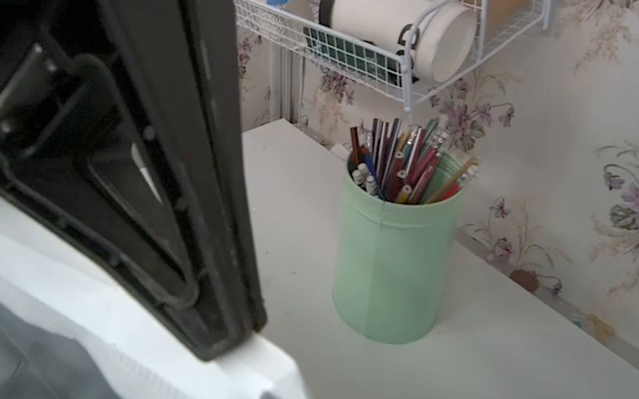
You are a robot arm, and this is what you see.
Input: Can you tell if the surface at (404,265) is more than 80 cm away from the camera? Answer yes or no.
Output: No.
